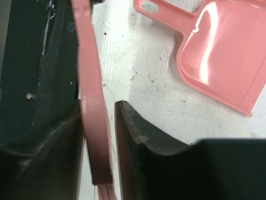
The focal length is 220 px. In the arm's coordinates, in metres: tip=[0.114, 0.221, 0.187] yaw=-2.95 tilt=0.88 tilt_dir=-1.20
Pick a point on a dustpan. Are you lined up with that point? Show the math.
Dustpan: at (235, 47)
Where the gripper would land if lowered straight down: (128, 89)
Error right in the picture ≈ 0.146 m
Error up in the picture ≈ 0.057 m
Picture right, in the arm's axes = (cos(yaw), sin(yaw)) = (cos(-2.95), sin(-2.95)) = (-0.982, -0.190)
Picture up, in the arm's axes = (-sin(yaw), cos(yaw)) = (0.190, -0.982)
Move = error right * picture right + error up * picture up = 0.146 * (-0.982, -0.190) + 0.057 * (0.190, -0.982) = (-0.133, -0.084) m
Goal = tip + move = (0.114, 0.221) + (-0.133, -0.084) = (-0.019, 0.137) m
Length of the move = sqrt((-0.133)^2 + (-0.084)^2) = 0.157 m
Lined up (within 0.02 m)? 0.157 >= 0.02, so no
